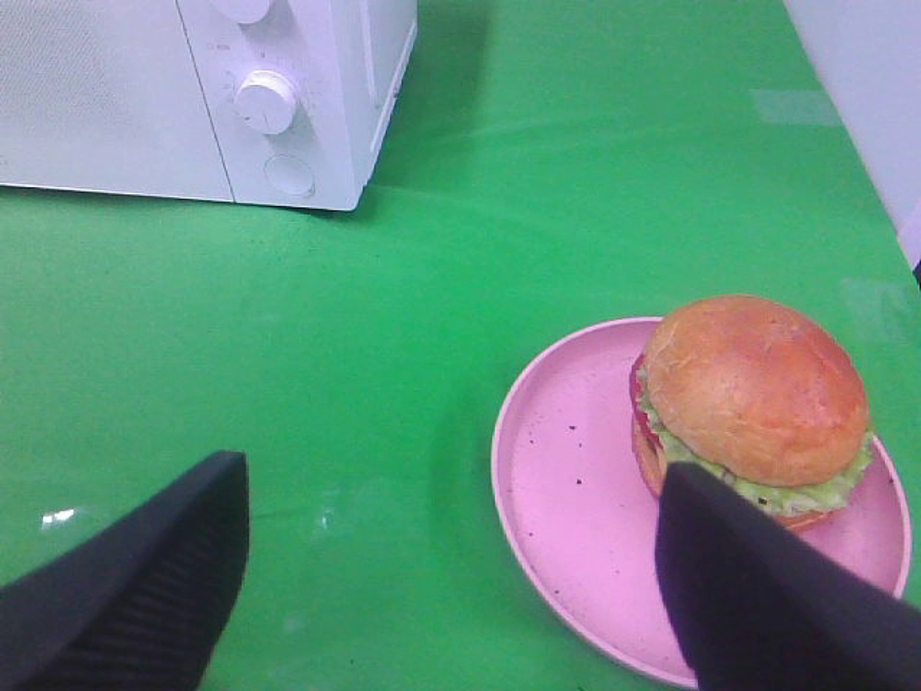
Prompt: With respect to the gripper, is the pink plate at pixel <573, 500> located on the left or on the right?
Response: right

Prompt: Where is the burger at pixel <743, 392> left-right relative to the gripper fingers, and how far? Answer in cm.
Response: right 13.8 centimeters

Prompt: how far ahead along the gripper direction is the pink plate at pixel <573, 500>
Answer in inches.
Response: 9.3 inches

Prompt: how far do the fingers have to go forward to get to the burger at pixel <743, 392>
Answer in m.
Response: 0.205 meters

